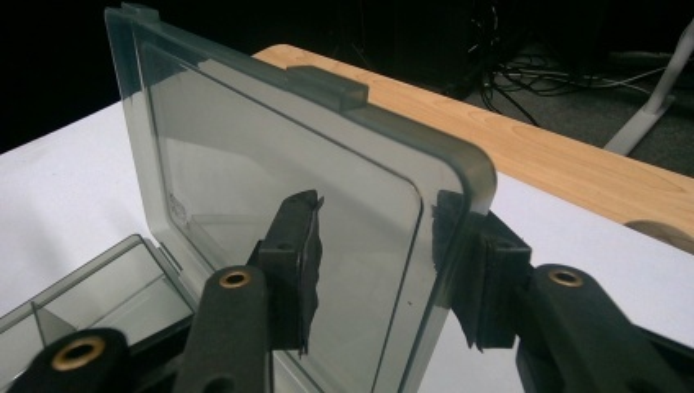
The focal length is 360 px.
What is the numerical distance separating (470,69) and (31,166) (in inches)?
57.19

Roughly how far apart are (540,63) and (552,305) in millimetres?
1861

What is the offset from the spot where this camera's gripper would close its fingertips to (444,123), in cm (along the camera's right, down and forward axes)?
(9.2, -8.1, 25.3)

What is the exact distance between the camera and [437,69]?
4.532ft

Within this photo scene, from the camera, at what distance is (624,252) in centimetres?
21.9

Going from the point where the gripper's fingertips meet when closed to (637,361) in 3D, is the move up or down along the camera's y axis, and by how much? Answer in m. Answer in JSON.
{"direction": "down", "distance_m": 0.017}

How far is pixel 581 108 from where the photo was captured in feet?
4.593

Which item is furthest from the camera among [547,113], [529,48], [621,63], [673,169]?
[529,48]

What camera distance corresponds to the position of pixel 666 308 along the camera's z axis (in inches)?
7.60

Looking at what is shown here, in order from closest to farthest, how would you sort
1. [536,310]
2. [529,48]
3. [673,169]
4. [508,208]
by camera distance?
1. [536,310]
2. [508,208]
3. [673,169]
4. [529,48]

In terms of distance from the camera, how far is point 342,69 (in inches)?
19.03

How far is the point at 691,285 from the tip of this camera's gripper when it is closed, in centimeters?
21.0

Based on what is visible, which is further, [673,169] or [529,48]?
[529,48]

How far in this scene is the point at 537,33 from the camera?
1.613 m

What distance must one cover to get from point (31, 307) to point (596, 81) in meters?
1.855

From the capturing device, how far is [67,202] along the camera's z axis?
0.330 meters

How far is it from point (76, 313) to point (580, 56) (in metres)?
1.751

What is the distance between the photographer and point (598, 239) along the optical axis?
227mm

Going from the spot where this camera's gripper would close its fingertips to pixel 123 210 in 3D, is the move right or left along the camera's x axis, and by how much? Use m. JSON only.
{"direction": "left", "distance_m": 0.205}

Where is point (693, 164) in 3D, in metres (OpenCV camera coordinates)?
(1.102, -0.101, 1.125)

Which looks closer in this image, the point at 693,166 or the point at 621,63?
the point at 693,166

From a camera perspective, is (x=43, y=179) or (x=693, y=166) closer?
(x=43, y=179)

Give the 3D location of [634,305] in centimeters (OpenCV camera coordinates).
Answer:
(16.0, 6.1, 19.6)

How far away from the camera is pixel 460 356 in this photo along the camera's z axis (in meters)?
0.190

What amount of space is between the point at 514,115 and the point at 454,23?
0.437 m

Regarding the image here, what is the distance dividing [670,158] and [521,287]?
1.500 meters

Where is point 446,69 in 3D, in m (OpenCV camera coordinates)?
(0.386, -0.491, 1.374)
